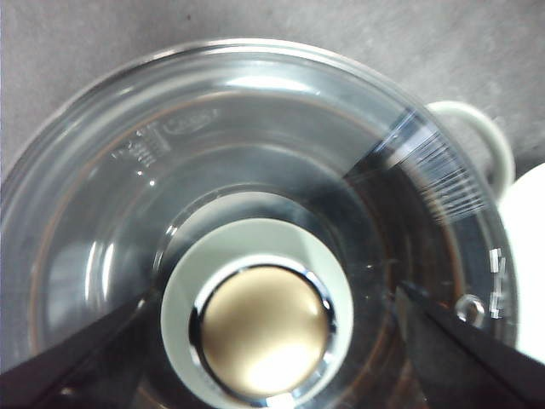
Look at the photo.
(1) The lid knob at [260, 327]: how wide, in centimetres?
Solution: It's about 3.9 cm across.
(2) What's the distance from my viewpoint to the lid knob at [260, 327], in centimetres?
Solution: Roughly 11.6 cm.
